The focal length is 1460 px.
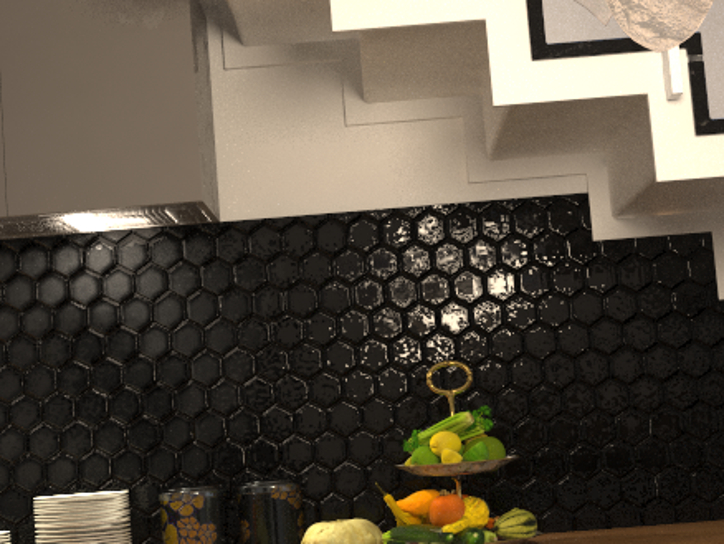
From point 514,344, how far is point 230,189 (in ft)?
2.65

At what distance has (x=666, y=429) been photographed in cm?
358

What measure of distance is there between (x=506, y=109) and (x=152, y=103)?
0.82 m

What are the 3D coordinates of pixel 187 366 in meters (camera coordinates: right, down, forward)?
(-0.43, 0.23, 3.62)

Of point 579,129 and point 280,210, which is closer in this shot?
point 579,129

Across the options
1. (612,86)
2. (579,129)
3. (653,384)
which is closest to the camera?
(612,86)

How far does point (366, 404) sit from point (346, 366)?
105mm

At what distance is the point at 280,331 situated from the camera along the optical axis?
11.9ft

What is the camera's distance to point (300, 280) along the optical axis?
11.9 feet

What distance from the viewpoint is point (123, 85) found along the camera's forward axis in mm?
3345

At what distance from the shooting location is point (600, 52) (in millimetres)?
2775

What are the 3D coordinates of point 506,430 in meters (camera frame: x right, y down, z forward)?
(0.35, 0.39, 3.58)

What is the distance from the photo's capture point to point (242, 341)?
3619 millimetres

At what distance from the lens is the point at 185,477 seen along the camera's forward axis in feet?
11.8

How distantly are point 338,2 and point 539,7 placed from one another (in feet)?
1.26

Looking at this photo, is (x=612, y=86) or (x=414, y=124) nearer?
(x=612, y=86)

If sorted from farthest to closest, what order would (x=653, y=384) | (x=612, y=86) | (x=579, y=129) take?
1. (x=653, y=384)
2. (x=579, y=129)
3. (x=612, y=86)

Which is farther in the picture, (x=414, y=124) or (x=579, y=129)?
(x=414, y=124)

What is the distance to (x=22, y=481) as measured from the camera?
359 centimetres

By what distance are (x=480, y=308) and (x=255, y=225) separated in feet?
1.95

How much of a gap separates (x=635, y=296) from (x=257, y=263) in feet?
3.08

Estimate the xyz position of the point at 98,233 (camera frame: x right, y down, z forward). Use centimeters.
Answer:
(-66, -10, 365)

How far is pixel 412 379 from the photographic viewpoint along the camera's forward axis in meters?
3.60
